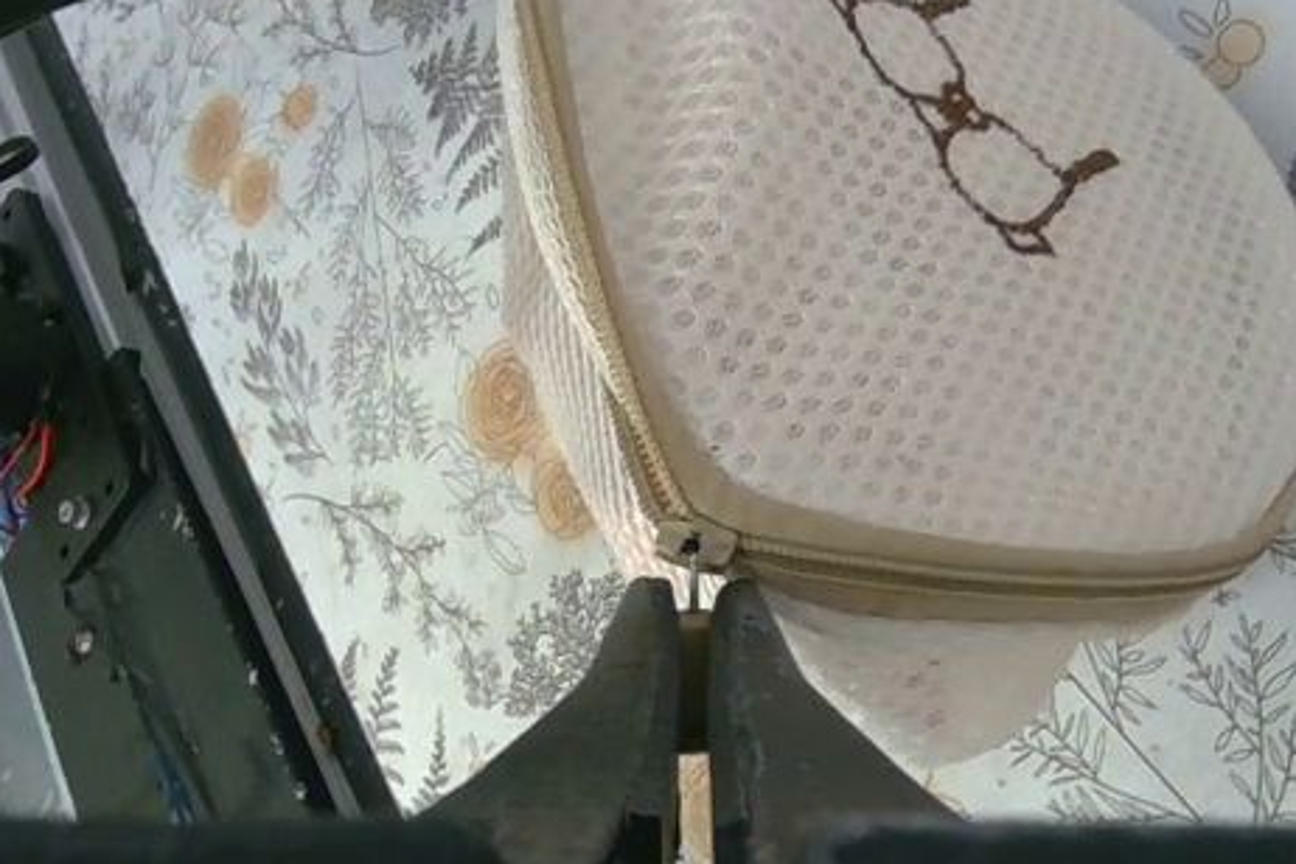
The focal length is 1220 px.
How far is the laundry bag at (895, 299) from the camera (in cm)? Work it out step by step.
Actual span ≈ 12.5 cm
Edges: (503, 28), (1260, 551)
Span in the image = √((1260 − 503)² + (551 − 28)²) = 920 px
Distance from the camera = focal length × actual span / span in the image = 1220 × 12.5 / 920 = 16.6 cm
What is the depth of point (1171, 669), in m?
0.26
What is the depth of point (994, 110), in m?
0.17
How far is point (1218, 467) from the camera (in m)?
0.16
